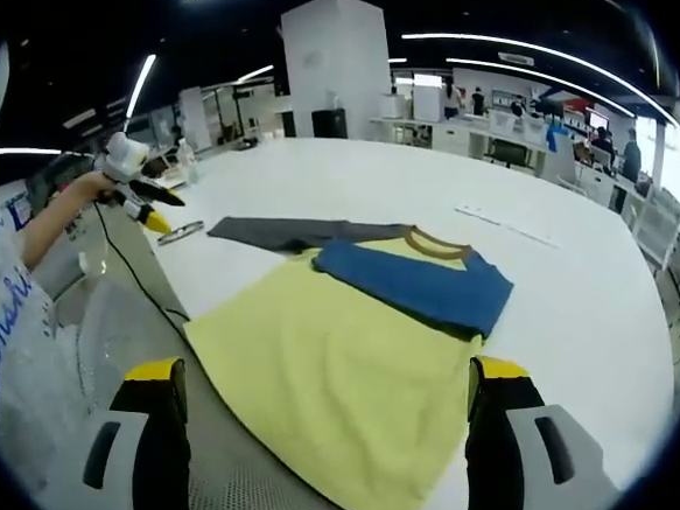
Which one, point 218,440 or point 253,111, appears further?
point 253,111

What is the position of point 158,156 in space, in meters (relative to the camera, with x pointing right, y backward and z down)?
(-3.631, -3.684, -1.989)

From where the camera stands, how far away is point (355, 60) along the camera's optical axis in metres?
2.310

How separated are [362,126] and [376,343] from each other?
302.1 centimetres

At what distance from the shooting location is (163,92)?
3.593 m

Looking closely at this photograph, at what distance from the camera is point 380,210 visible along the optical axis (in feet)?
1.868

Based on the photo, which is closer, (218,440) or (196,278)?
(218,440)

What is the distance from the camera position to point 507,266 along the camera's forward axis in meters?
0.373

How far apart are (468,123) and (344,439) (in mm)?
2970

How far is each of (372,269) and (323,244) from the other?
114mm

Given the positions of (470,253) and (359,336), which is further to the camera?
(470,253)

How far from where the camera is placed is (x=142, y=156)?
0.291 metres

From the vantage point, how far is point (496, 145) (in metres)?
2.461

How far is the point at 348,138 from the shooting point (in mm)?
2741

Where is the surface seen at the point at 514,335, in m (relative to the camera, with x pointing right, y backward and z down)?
(0.239, -0.261, 0.109)

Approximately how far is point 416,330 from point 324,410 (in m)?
0.148

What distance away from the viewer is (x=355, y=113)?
2624 millimetres
